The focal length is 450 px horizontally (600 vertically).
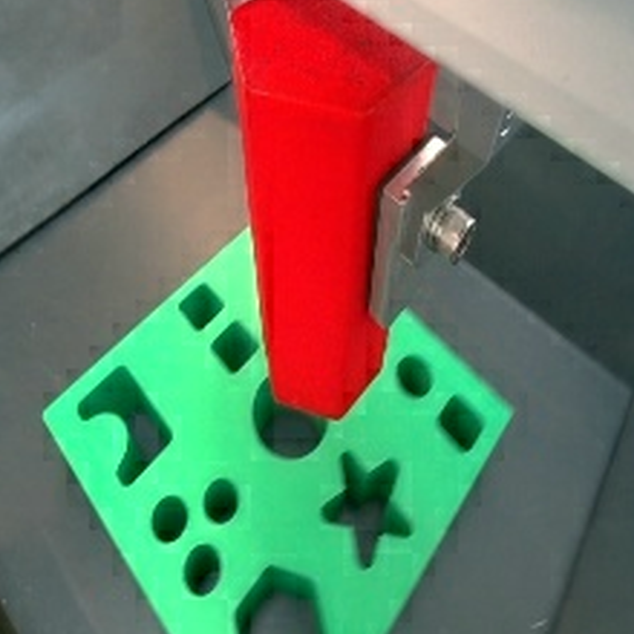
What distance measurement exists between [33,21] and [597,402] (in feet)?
1.910

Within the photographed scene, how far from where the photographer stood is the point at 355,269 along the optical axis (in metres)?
0.123

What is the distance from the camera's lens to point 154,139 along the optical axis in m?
0.498

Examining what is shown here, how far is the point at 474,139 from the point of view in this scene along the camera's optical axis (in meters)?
0.095

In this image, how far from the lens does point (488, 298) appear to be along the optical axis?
16.70 inches

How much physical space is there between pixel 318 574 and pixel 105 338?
9.46 inches

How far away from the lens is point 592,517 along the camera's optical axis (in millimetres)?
332

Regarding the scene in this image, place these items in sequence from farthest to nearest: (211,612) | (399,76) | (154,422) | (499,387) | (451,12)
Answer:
(499,387) → (154,422) → (211,612) → (399,76) → (451,12)

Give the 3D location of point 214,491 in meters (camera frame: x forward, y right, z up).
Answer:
(0.287, -0.066, -0.084)

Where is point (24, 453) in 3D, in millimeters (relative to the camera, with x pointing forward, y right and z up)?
(332, -220, -77)

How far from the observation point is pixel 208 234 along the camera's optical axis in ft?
1.443

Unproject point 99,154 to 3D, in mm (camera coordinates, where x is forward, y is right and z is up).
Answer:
(460, -225, 126)

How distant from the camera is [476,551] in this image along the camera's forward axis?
320 millimetres

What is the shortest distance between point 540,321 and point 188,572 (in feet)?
1.111

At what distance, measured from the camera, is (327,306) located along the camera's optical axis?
0.437 ft

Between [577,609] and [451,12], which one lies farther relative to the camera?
[577,609]

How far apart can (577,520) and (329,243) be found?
31.6cm

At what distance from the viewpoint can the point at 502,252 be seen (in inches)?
16.34

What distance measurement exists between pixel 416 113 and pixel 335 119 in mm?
24

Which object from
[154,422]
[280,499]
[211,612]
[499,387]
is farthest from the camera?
[499,387]

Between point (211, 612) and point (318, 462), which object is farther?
point (318, 462)

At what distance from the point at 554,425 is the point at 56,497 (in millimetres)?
388

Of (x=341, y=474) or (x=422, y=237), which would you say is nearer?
(x=422, y=237)
